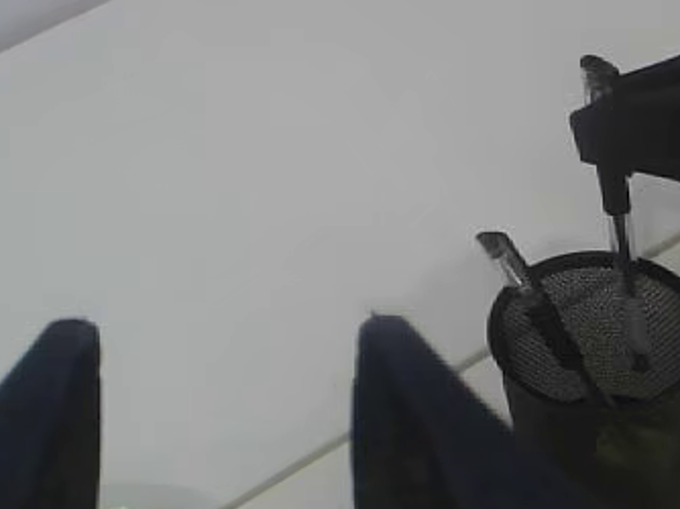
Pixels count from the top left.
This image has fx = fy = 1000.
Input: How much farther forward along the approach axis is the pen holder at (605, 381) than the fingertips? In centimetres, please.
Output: Approximately 26.1 cm.
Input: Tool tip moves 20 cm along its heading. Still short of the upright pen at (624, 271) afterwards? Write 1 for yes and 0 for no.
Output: 1
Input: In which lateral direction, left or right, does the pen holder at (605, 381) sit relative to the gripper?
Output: It's right for the pen holder at (605, 381).
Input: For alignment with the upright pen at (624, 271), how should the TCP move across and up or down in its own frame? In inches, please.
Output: It's 6.7 in right and 5.3 in down.
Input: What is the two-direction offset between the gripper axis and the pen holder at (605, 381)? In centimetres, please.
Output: It's 16.5 cm right and 18.2 cm down in the gripper's frame.
